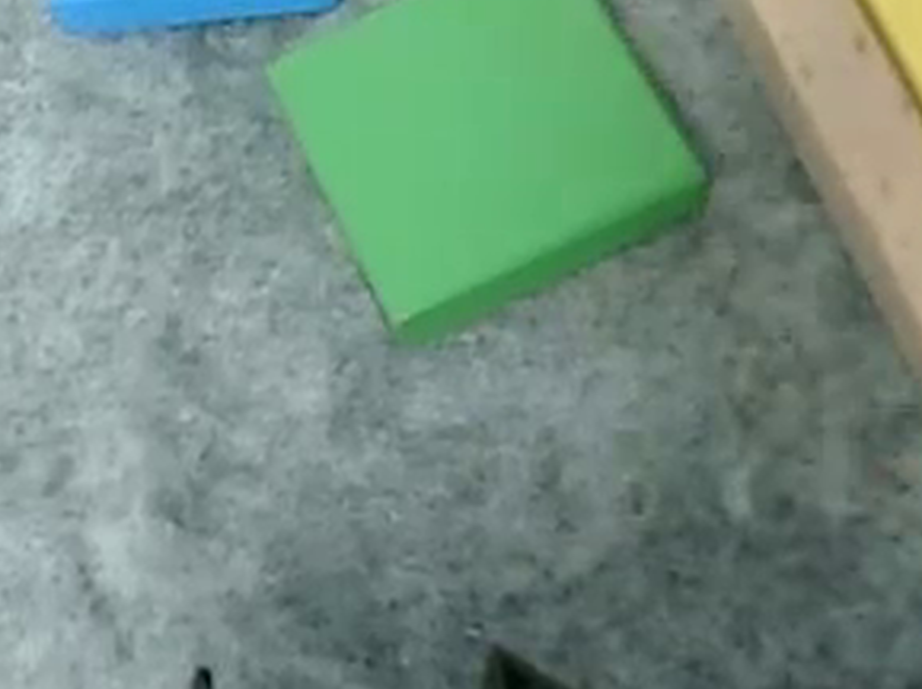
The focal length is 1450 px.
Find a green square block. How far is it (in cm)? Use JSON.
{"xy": [489, 135], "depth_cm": 15.1}
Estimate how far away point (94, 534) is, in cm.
15.9
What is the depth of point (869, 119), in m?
0.140
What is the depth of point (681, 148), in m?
0.146
